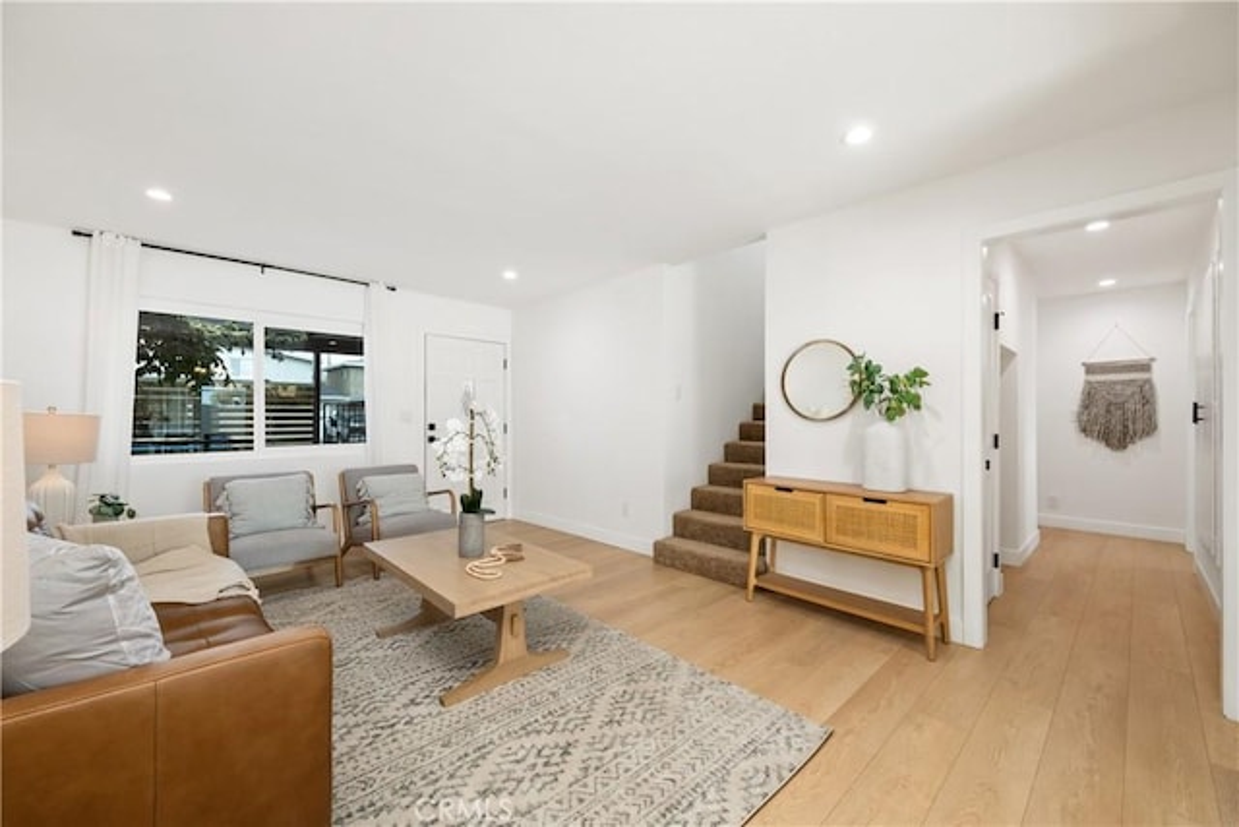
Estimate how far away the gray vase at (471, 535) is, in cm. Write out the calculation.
Edges: (471, 513), (471, 559)
Physical span ≈ 23.6 cm
Span in pixels = 559 − 513 = 46 px
Focal length ≈ 500 px
Depth = focal length × physical span ÷ span in pixels = 500 × 23.6 ÷ 46 = 256.5 cm
